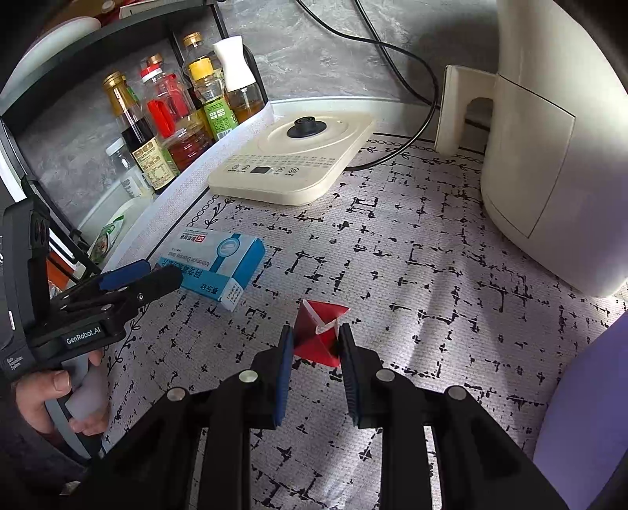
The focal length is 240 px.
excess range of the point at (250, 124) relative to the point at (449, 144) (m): 0.14
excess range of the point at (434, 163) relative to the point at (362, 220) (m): 0.04
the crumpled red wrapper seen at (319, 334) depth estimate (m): 0.12
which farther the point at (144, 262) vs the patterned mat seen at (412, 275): point at (144, 262)
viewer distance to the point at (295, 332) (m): 0.13
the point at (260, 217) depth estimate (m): 0.25
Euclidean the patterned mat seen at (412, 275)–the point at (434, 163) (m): 0.17
